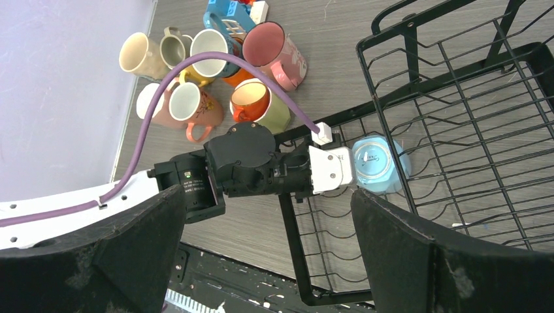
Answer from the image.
What is the distance that the fingertips are from the cup at <270, 50> in millimeters? Just the number.
393

